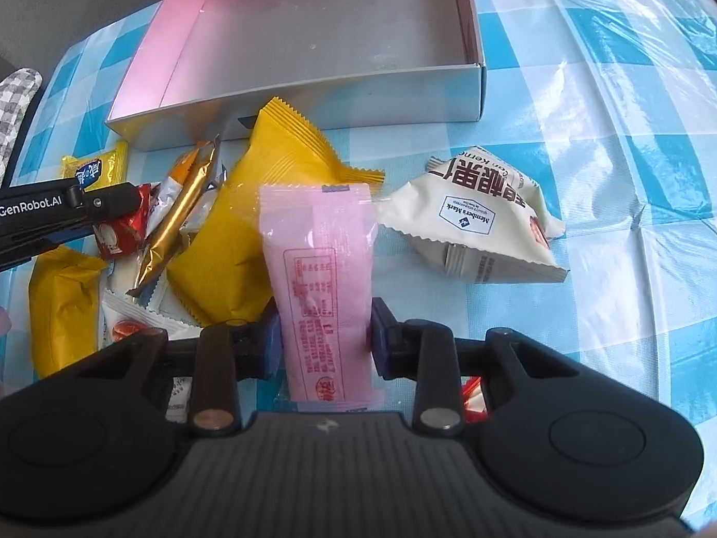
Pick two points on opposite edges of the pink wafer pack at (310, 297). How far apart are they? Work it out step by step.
Real size ≈ 3.0 cm
Edges: (275, 298), (371, 297)
Apparent size = √((371 - 275)² + (298 - 297)²) = 96 px
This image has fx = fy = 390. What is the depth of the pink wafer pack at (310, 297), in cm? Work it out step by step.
Distance from the camera = focal length · real size / apparent size = 390 · 3.0 / 96 = 12.2 cm
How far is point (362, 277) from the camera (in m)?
0.12
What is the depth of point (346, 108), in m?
0.20
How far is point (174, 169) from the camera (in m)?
0.23
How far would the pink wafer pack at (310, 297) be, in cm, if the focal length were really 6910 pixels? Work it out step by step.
Distance from the camera = focal length · real size / apparent size = 6910 · 3.0 / 96 = 215.9 cm
